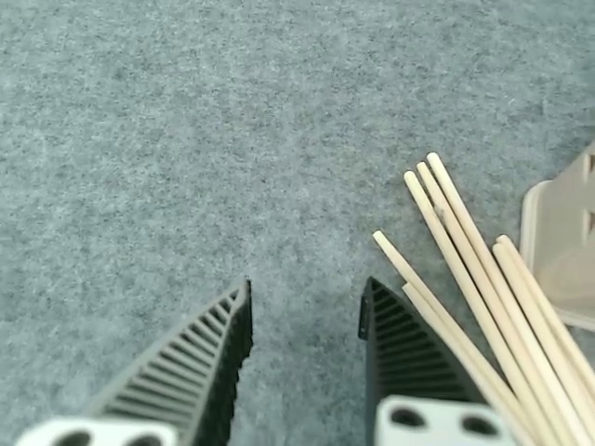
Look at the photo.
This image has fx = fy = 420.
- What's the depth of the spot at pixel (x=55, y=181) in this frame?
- Around 21.3 centimeters.
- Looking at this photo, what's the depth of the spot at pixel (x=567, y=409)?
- Around 15.9 centimeters.
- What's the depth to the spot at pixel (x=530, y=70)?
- Around 24.5 centimeters.
